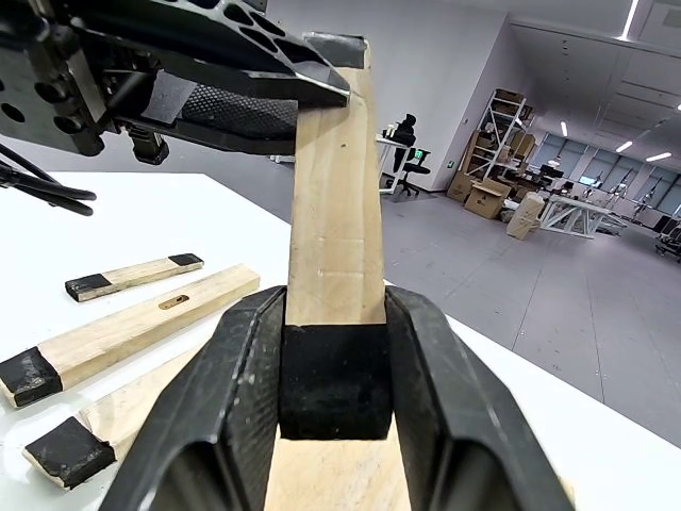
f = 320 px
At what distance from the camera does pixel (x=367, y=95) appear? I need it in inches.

4.6 in

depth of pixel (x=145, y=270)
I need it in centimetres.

34.8 cm

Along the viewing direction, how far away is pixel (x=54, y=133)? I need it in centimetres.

10.1 cm

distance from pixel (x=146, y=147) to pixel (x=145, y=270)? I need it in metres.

0.224 m

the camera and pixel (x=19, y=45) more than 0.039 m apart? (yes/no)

Yes

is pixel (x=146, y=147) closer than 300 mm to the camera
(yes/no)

Yes

